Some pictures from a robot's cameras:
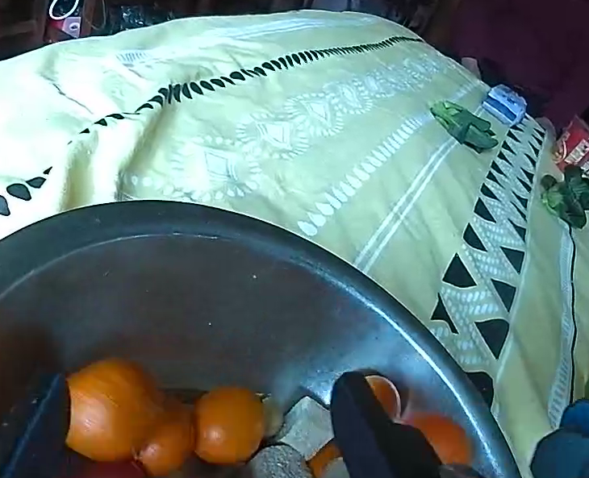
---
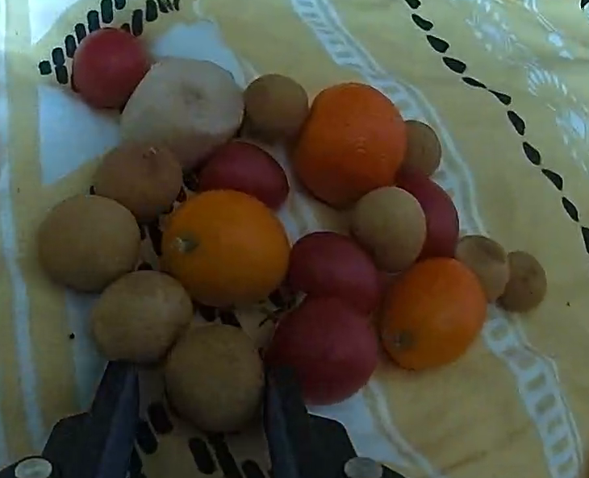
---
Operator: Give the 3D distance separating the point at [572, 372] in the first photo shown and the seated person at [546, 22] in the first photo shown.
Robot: About 116.1 centimeters
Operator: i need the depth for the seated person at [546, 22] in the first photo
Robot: About 119.2 centimeters
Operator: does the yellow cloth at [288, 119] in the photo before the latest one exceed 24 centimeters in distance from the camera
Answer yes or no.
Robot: Yes
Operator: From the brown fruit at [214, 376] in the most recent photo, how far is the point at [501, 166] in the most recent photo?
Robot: About 16.8 centimeters
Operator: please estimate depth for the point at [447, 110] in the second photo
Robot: About 21.7 centimeters
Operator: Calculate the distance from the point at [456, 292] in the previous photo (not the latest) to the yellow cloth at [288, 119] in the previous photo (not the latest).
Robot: About 23.7 centimeters
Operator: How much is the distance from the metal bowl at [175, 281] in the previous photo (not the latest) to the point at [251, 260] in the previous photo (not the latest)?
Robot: About 3.8 centimeters
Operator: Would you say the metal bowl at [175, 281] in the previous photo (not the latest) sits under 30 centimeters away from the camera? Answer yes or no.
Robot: Yes
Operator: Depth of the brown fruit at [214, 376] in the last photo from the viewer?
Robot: About 10.7 centimeters
